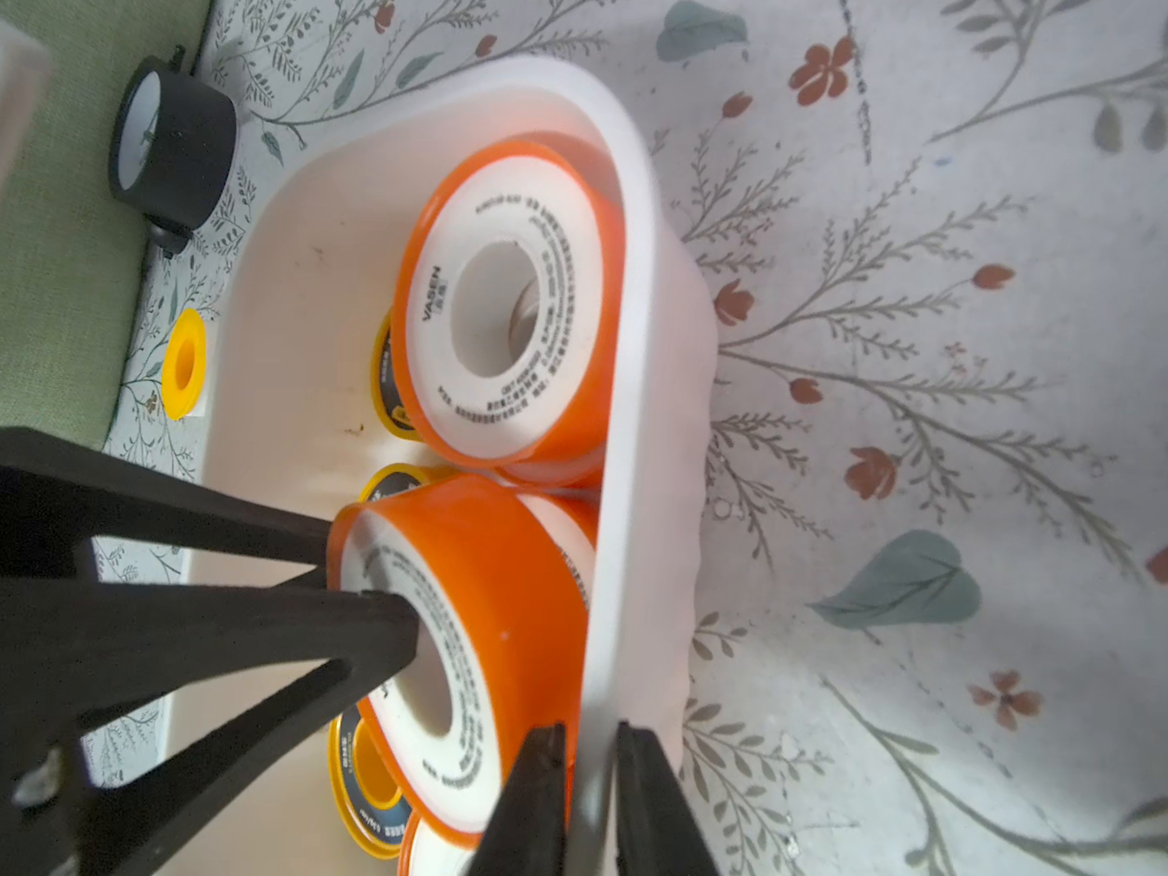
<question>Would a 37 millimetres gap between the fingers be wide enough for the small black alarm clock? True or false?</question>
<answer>false</answer>
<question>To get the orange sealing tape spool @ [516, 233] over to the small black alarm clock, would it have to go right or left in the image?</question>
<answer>left</answer>
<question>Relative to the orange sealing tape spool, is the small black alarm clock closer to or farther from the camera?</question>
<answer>farther</answer>
